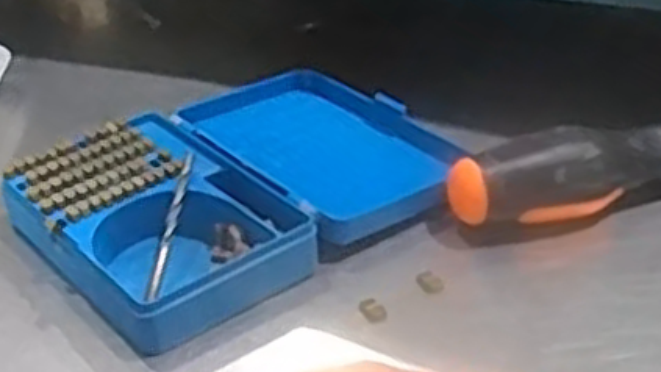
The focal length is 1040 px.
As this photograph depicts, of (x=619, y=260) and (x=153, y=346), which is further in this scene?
(x=619, y=260)

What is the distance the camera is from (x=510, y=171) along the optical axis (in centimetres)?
36.4

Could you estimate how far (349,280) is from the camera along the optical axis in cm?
35.1

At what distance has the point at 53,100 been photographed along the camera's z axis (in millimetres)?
479

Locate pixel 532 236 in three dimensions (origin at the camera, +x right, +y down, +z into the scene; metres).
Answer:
(0.069, 0.018, 0.375)

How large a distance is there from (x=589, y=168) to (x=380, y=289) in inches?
3.25

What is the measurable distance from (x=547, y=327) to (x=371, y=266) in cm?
6.1

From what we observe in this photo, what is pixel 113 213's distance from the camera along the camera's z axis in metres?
0.35

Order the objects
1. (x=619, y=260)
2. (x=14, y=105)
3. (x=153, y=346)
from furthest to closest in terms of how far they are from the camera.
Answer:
(x=14, y=105), (x=619, y=260), (x=153, y=346)

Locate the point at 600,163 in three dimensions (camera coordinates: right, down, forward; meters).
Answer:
(0.090, -0.007, 0.367)

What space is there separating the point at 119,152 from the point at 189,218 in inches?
1.55

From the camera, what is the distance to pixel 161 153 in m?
0.38

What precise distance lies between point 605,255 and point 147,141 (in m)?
0.17

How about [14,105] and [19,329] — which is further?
[14,105]

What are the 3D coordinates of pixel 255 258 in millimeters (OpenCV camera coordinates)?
(-24, 23, 329)

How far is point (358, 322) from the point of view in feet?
1.09

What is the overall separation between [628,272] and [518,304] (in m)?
0.04

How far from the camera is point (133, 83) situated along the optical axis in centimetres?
49.4

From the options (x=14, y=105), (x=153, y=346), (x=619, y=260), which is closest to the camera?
(x=153, y=346)

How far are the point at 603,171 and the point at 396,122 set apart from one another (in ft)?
0.28

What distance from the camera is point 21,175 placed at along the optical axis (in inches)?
14.58

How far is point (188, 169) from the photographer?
367mm
